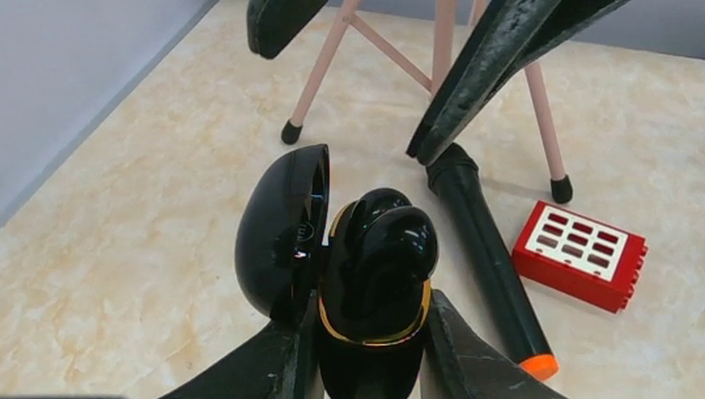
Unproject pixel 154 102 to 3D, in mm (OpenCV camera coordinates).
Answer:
(-240, -117, 703)

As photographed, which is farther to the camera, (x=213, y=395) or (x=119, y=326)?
(x=119, y=326)

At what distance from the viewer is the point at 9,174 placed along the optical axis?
62.2 cm

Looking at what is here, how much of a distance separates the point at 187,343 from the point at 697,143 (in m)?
0.550

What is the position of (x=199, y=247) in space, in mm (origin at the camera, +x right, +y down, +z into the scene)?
(-146, 47, 543)

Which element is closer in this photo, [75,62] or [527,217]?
[527,217]

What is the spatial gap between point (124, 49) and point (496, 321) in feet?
1.933

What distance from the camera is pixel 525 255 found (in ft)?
1.551

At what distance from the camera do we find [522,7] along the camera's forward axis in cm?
8.2

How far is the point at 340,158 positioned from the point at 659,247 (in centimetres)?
32.4

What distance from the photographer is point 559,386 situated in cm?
42.2

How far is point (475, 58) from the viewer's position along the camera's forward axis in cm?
8.5

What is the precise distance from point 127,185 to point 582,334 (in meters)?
0.473

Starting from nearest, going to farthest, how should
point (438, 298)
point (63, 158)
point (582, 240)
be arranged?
point (438, 298) < point (582, 240) < point (63, 158)

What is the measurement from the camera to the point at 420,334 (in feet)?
0.360

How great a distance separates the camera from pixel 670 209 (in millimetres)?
532

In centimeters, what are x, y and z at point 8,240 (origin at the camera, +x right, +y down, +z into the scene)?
(-34.3, 4.1, 56.9)

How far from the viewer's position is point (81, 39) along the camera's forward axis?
26.99 inches

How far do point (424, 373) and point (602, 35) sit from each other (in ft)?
2.589

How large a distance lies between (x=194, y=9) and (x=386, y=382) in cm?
84.6

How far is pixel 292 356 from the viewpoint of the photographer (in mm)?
96

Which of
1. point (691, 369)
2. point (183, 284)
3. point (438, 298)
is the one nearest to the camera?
point (438, 298)
